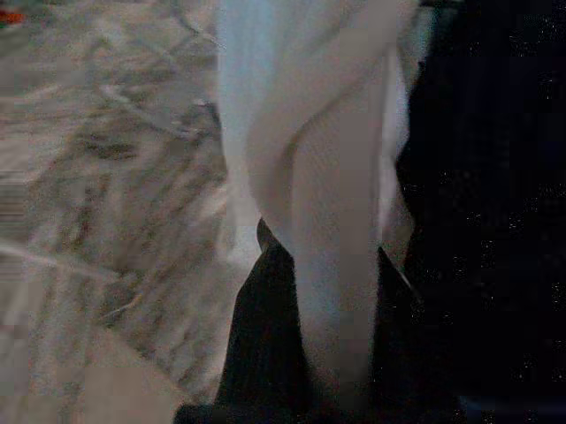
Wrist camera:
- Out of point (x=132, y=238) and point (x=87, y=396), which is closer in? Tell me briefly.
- Point (x=87, y=396), I think.
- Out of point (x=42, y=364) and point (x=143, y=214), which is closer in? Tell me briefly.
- Point (x=42, y=364), I think.
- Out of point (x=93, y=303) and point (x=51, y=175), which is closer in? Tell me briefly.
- Point (x=93, y=303), I think.
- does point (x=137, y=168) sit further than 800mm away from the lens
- Yes.
